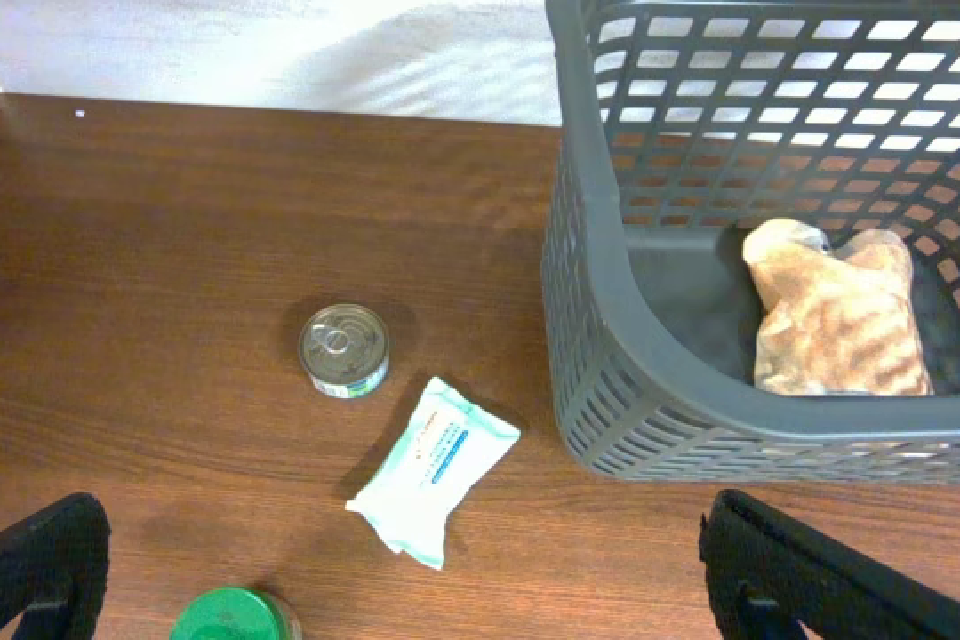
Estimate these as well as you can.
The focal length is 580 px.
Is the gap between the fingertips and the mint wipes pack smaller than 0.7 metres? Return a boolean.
True
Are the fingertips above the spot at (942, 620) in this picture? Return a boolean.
True.
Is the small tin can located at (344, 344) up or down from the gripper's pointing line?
Down.
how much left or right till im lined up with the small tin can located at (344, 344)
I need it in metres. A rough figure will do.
Left 0.07 metres.
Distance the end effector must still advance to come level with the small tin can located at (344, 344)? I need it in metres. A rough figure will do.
0.35 metres.
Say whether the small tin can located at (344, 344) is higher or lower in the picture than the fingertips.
Higher.
